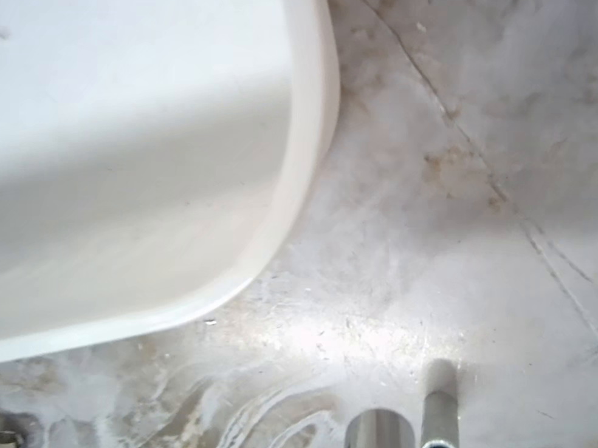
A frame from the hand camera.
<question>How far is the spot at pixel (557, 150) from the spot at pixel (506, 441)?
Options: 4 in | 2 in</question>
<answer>4 in</answer>
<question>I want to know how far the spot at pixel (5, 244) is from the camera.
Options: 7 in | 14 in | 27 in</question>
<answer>7 in</answer>
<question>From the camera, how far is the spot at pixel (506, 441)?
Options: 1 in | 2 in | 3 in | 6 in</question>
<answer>6 in</answer>
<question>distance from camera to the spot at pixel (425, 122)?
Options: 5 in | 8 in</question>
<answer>5 in</answer>
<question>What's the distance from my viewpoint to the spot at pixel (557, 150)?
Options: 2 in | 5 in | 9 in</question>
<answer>5 in</answer>
